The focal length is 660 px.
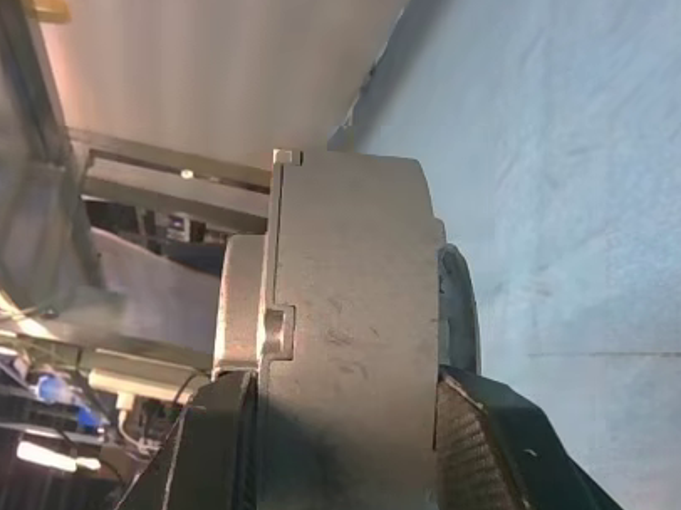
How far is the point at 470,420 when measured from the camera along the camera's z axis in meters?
0.08

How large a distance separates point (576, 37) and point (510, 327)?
13.4 centimetres

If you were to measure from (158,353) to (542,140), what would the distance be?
2.377 feet

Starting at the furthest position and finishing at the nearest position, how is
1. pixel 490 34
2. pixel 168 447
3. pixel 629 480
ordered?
1. pixel 490 34
2. pixel 629 480
3. pixel 168 447

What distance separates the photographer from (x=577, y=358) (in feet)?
0.82

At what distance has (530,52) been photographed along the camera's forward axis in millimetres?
369

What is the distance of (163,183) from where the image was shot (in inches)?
40.81

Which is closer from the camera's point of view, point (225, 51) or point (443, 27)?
point (443, 27)

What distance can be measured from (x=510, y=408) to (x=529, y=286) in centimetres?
22.7

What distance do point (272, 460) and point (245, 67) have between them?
0.88 meters

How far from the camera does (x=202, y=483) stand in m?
0.07

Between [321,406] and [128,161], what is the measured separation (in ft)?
3.31

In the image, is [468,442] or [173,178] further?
[173,178]

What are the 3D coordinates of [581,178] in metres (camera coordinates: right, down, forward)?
(0.095, -0.030, 0.280)

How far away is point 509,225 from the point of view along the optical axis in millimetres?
337

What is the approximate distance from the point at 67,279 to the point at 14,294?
10.8cm

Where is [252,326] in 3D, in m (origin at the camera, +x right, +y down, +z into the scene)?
(-0.014, 0.012, 0.105)

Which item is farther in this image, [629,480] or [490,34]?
[490,34]

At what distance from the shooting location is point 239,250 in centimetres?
11.7

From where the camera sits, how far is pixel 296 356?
3.68 inches

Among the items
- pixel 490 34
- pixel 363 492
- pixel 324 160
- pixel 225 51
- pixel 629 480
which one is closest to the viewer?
pixel 363 492

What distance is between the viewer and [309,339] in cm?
9.5

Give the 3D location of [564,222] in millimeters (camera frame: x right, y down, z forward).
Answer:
(91, -13, 284)
